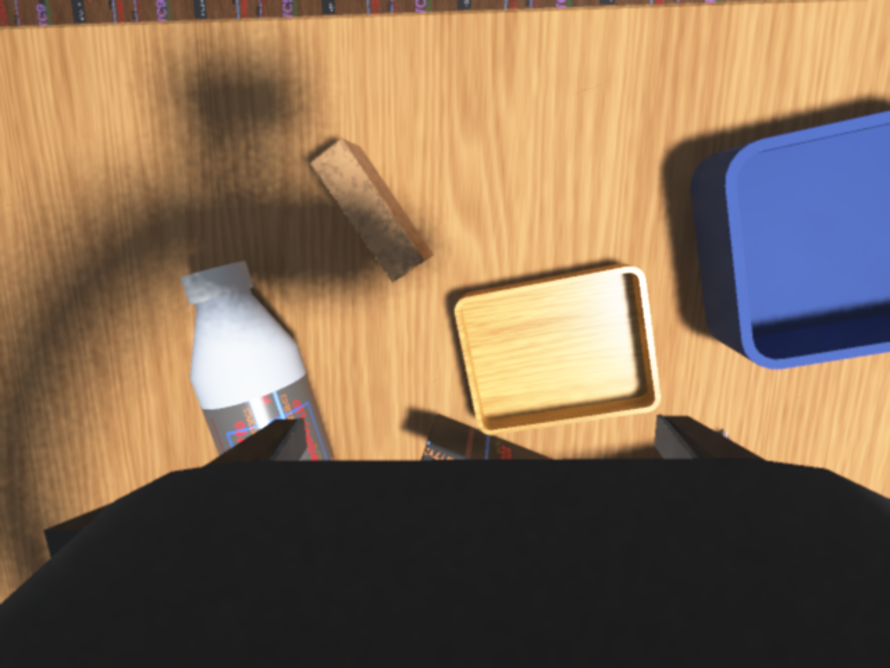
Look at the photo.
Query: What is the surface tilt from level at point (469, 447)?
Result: 90°
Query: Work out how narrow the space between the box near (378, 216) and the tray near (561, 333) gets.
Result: 2.5 cm
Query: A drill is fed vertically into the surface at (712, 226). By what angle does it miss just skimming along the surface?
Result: 0°
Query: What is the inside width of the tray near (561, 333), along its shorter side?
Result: 6.6 cm
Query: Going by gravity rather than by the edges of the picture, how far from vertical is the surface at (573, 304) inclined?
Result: 90°
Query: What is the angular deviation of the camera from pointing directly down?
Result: 14°
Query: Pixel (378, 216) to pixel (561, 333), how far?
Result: 10.6 cm
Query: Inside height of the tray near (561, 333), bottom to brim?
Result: 1.5 cm
